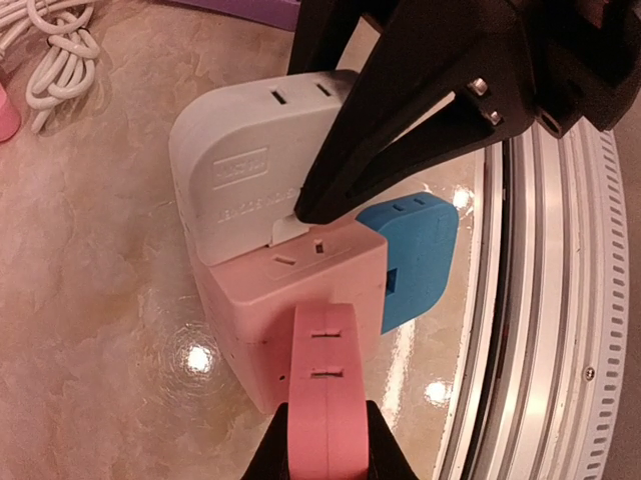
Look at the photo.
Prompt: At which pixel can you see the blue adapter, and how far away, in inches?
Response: 416,250, 5.8 inches

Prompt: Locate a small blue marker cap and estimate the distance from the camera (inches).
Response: Small blue marker cap not found

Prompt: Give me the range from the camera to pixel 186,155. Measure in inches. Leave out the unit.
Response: 2.8

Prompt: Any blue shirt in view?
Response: No

